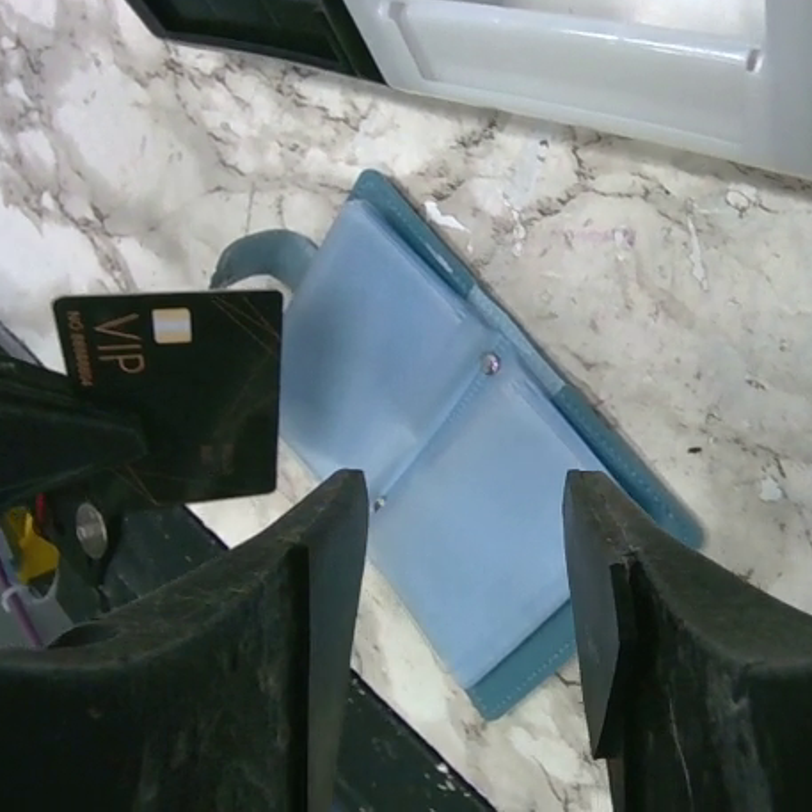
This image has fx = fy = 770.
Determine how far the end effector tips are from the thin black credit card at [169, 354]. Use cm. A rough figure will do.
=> Close to 10 centimetres.
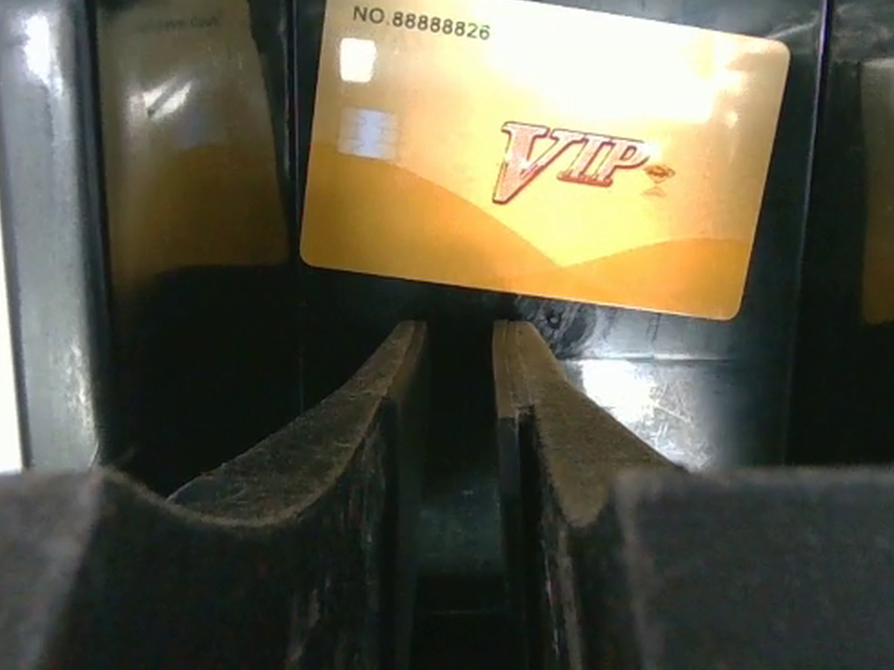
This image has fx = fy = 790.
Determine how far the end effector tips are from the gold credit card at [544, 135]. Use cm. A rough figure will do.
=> Close to 4 centimetres.
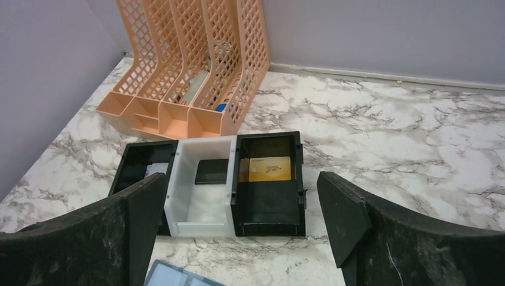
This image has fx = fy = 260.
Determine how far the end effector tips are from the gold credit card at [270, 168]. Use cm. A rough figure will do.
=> Close to 38 centimetres.
